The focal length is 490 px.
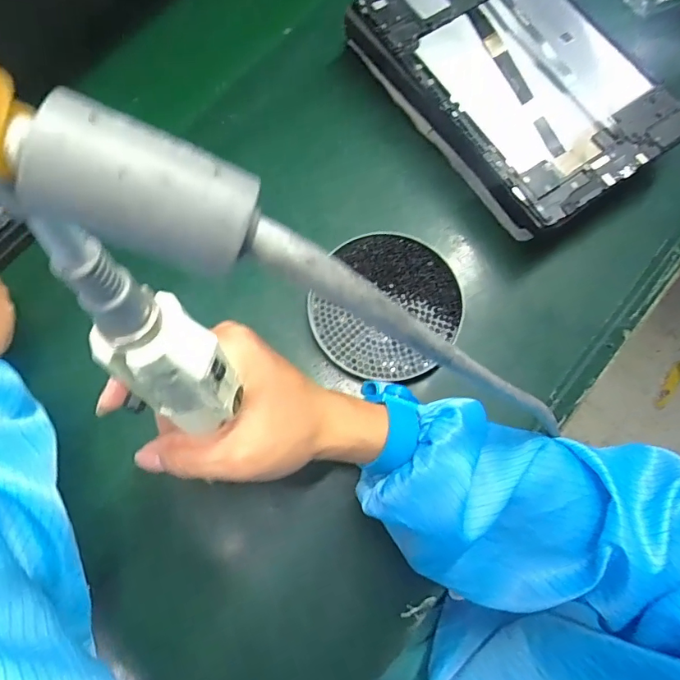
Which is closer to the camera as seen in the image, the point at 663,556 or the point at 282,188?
the point at 663,556

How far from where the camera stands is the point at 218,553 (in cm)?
34.5

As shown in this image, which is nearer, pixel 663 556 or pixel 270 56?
pixel 663 556

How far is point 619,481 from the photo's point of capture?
286mm

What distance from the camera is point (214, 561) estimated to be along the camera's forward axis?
344 millimetres

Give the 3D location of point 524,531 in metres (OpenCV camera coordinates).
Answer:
(0.113, 0.117, 0.302)

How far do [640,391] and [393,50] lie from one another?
891mm

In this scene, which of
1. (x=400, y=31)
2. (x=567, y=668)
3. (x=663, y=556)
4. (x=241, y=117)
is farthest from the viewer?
(x=241, y=117)

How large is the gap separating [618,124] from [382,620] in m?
0.391

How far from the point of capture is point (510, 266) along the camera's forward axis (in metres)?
0.393

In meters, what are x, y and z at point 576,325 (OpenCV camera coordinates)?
(0.181, -0.011, 0.379)

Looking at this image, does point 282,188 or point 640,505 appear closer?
point 640,505

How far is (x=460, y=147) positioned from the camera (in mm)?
378

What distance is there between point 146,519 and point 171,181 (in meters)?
0.321

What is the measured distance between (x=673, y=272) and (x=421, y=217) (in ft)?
0.644

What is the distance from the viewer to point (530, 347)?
1.265 ft

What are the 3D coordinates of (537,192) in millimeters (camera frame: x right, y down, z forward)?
(138, -103, 345)

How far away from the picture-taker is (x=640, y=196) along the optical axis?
1.246 feet

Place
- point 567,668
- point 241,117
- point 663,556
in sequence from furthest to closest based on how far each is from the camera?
1. point 241,117
2. point 567,668
3. point 663,556

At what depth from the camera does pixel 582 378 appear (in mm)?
366

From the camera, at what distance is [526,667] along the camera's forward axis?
33.9 centimetres

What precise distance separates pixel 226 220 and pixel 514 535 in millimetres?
291
